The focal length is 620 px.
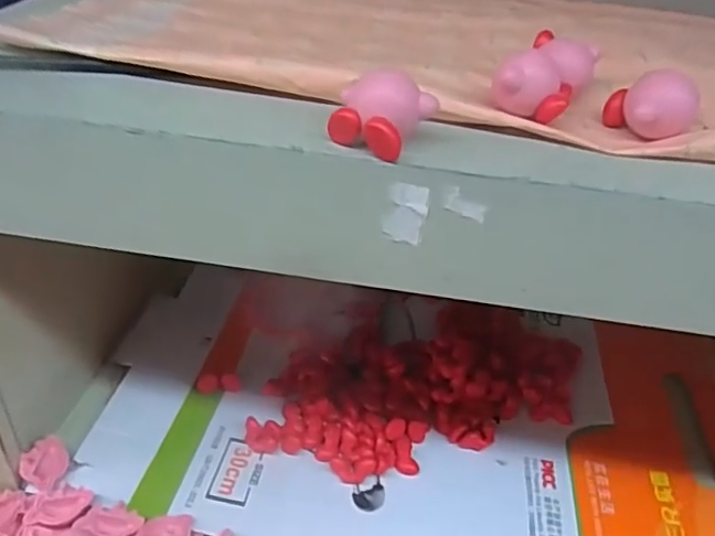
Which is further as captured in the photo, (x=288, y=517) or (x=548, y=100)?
(x=288, y=517)

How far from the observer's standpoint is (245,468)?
427 millimetres

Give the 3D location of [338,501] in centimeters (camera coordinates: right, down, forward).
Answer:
(-1.3, 15.4, 41.3)

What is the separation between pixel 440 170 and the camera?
0.237 metres

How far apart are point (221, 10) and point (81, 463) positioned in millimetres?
303

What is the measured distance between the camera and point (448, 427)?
461 mm

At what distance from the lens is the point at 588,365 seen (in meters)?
0.532

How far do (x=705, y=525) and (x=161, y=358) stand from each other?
1.336ft

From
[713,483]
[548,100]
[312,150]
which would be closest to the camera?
[312,150]

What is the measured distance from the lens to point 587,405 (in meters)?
0.495

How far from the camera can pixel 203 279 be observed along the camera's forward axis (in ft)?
1.857

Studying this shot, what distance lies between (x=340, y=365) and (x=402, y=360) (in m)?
0.050

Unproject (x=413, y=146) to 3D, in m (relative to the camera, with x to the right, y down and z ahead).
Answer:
(0.022, -0.047, 0.242)

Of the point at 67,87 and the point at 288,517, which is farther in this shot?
the point at 288,517

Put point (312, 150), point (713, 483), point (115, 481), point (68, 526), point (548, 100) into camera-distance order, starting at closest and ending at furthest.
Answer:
point (312, 150) < point (548, 100) < point (68, 526) < point (115, 481) < point (713, 483)

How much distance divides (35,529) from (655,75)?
0.401 meters

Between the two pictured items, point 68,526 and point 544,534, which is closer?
point 68,526

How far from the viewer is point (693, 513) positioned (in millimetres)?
421

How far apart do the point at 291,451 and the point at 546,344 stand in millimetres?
234

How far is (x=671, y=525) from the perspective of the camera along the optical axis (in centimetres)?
41.5

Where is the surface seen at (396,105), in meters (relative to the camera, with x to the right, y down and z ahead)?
(0.015, -0.061, 0.233)

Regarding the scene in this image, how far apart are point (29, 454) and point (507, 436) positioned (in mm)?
330

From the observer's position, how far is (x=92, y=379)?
0.479 metres
